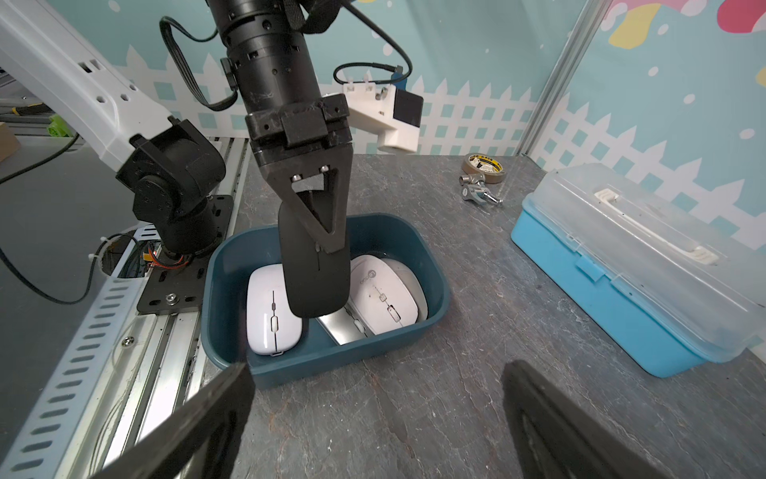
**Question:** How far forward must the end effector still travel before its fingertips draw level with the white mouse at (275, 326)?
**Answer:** 14.6 cm

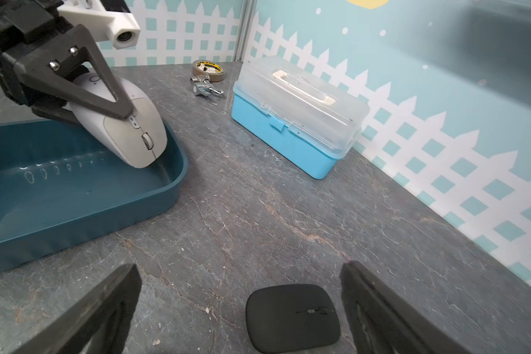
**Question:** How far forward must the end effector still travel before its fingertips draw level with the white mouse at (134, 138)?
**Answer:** 14.8 cm

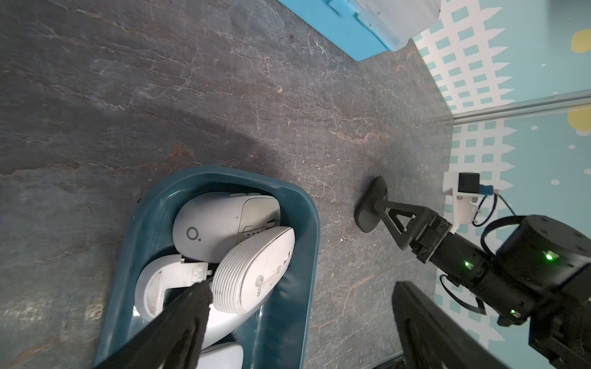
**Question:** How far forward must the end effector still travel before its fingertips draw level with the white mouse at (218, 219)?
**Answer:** 8.6 cm

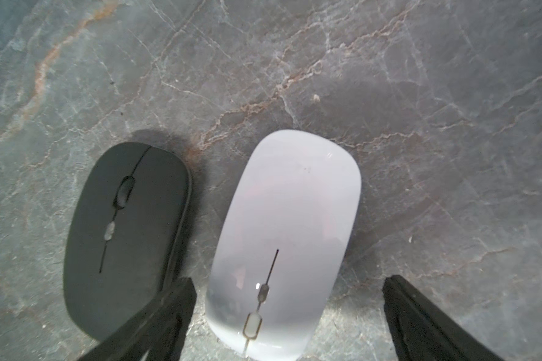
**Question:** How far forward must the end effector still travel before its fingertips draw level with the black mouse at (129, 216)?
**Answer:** 2.0 cm

